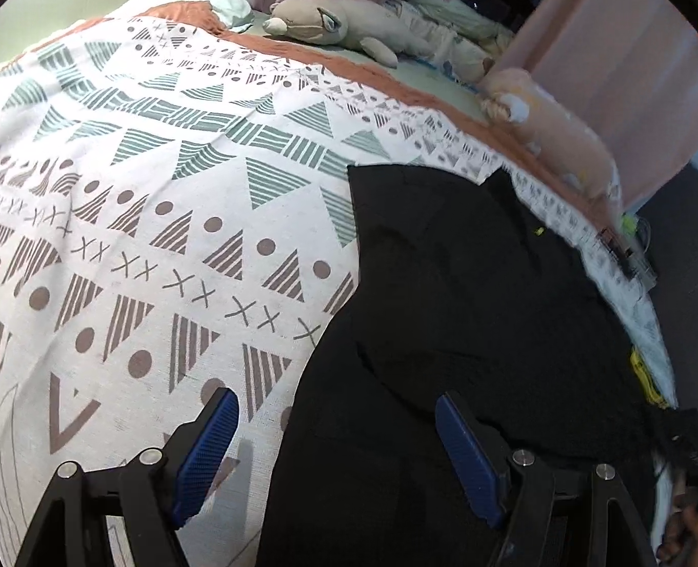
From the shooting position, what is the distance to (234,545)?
0.106 m

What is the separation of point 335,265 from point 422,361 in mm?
102

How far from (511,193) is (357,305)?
1.056ft

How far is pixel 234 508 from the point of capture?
11.8cm

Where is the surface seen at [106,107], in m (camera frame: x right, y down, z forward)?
(-0.305, -0.240, 0.269)

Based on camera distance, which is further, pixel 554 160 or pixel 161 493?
pixel 554 160

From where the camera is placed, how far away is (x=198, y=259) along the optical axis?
19.9cm

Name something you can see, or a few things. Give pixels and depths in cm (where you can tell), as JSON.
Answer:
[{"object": "pink plush pillow", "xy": [551, 122], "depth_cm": 70.7}, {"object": "large black garment", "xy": [464, 322], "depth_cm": 22.8}, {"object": "white patterned cover", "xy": [105, 219], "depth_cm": 18.8}, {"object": "grey plush toy", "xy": [336, 22]}]

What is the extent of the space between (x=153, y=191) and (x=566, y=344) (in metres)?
0.438

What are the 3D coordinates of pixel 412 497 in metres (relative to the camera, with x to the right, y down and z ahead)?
(0.035, 0.110, 0.135)

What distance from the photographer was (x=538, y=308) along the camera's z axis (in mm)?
298

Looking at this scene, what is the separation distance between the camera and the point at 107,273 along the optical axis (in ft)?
0.545

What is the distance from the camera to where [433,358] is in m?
0.192

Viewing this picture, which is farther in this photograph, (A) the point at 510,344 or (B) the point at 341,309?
(A) the point at 510,344

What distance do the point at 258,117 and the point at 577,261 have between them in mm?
521

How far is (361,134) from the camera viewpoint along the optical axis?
39.5 centimetres

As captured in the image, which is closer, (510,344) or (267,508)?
(267,508)

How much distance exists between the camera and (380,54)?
2.516ft
